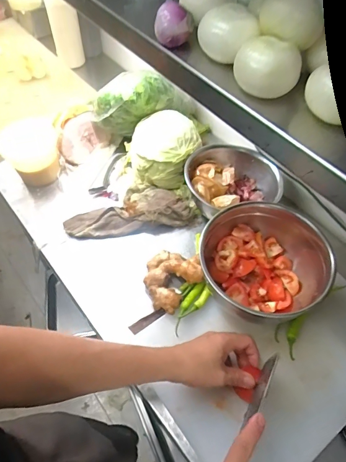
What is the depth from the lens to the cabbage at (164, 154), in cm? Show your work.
Edge pixels: (179, 112), (146, 184)
Physical span across the view: about 17.1 cm
Span in the image = sqrt((179 - 146)^2 + (184 - 112)^2) = 79 px
Focal length: about 350 px
Distance from the camera = focal length * physical span / span in the image = 350 * 17.1 / 79 = 75.8 cm
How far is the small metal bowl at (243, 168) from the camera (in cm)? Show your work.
Edge pixels: (185, 181), (283, 181)
Physical span across the view: about 21.0 cm
Span in the image = 283 - 185 = 98 px
Distance from the camera = focal length * physical span / span in the image = 350 * 21.0 / 98 = 75.0 cm
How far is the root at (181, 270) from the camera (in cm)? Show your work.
Edge pixels: (169, 251), (169, 314)
Physical span across the view: about 11.9 cm
Span in the image = 314 - 251 = 63 px
Distance from the camera = focal length * physical span / span in the image = 350 * 11.9 / 63 = 66.1 cm
